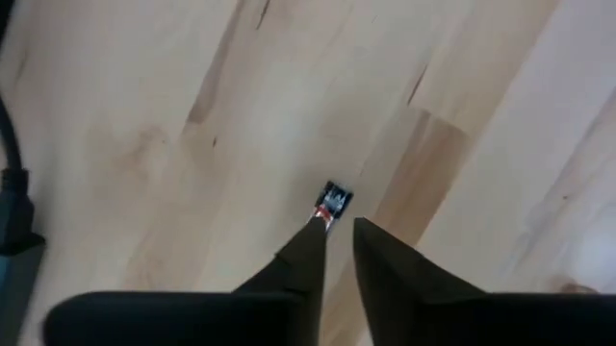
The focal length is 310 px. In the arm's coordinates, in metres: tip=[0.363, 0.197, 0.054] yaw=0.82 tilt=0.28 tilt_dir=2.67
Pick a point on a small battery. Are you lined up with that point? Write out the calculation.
Small battery: at (330, 201)
Going straight down, the gripper lands at: (339, 208)
Offset right in the picture ≈ -0.004 m
Offset up in the picture ≈ 0.004 m
Picture right, in the arm's axes = (cos(yaw), sin(yaw)) = (cos(0.82), sin(0.82)) = (0.682, 0.731)
Picture up, in the arm's axes = (-sin(yaw), cos(yaw)) = (-0.731, 0.682)
Move = offset right × picture right + offset up × picture up = -0.004 × (0.682, 0.731) + 0.004 × (-0.731, 0.682) = (-0.006, 0.000) m
Goal = tip + move = (0.363, 0.197) + (-0.006, 0.000) = (0.357, 0.197) m
Distance to move = √((-0.006)² + 0.000²) = 0.006 m
Lined up (within 0.02 m)? 0.006 < 0.02, so yes
